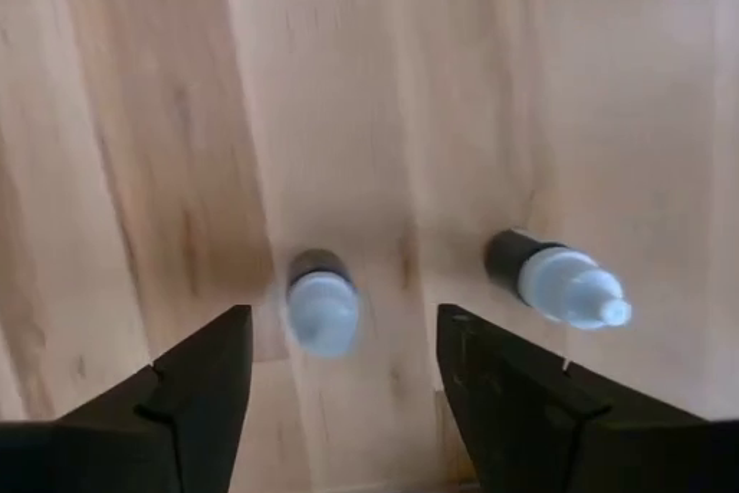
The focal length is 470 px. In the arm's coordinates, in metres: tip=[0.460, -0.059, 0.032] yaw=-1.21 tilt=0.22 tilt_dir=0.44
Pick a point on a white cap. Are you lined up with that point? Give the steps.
White cap: pixel (322, 309)
Where the gripper would land: (349, 322)
Gap right in the image ≈ -0.006 m
Gap up in the image ≈ 0.003 m
Image right, in the arm's axes = (cos(yaw), sin(yaw)) = (cos(-1.21), sin(-1.21)) = (0.353, -0.936)
Image up, in the arm's axes = (-sin(yaw), cos(yaw)) = (0.936, 0.353)
Move = gap right × image right + gap up × image up = -0.006 × (0.353, -0.936) + 0.003 × (0.936, 0.353) = (0.001, 0.007) m
Goal = tip + move = (0.460, -0.059) + (0.001, 0.007) = (0.461, -0.052) m
Distance to move = √(0.001² + 0.007²) = 0.007 m
Lined up (within 0.02 m)? 0.007 < 0.02, so yes
